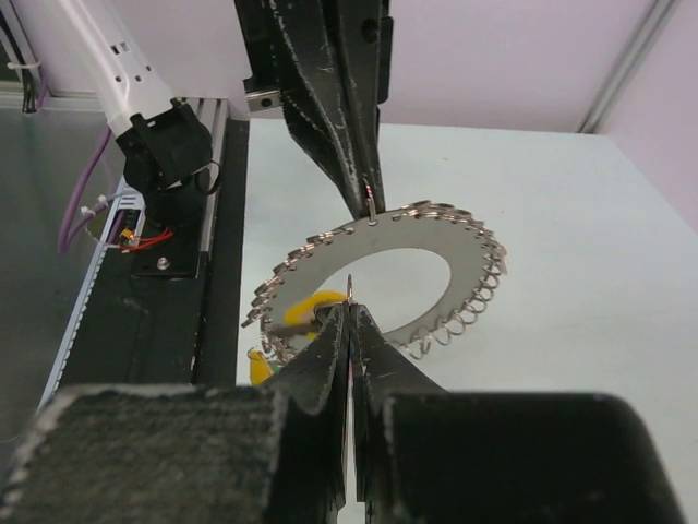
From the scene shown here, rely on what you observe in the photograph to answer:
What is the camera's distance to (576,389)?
0.456 meters

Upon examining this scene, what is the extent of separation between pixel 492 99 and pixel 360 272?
50.1 centimetres

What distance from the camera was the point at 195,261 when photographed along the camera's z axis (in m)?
0.498

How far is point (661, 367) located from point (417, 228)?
0.449m

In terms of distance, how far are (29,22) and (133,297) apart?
0.481 m

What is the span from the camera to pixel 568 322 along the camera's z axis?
20.35 inches

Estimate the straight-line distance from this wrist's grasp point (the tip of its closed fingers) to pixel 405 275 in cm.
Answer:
38.9

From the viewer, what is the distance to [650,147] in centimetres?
75.2

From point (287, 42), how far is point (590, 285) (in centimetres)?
53.0

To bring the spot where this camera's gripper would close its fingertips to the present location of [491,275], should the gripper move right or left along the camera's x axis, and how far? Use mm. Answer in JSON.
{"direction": "right", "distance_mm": 82}

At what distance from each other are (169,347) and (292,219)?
23.0cm

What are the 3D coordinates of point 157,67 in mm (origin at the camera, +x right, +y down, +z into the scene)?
(-324, -326, 697)

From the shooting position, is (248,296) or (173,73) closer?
(248,296)

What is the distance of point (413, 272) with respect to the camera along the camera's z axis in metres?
0.539

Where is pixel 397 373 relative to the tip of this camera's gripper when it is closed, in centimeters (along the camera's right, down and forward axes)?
(1.0, 0.5, -6.5)

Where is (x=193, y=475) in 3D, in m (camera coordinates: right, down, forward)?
(-0.012, 0.015, 0.030)

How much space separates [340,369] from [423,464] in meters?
0.061

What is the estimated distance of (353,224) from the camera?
0.202 metres

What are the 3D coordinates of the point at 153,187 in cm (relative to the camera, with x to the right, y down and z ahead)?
(-21.6, -8.4, 45.7)

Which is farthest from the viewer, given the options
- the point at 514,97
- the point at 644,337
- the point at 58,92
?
the point at 514,97

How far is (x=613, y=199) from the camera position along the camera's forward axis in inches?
27.69

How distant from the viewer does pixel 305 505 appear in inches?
2.12

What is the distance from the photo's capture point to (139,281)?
47.4 centimetres

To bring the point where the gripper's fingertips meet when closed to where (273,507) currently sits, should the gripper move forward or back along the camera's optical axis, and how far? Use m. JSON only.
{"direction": "back", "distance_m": 0.116}

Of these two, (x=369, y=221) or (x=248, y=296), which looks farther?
(x=248, y=296)

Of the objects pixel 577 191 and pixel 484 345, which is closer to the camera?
pixel 484 345

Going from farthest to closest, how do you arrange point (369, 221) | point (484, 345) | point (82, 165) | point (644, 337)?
point (82, 165)
point (644, 337)
point (484, 345)
point (369, 221)
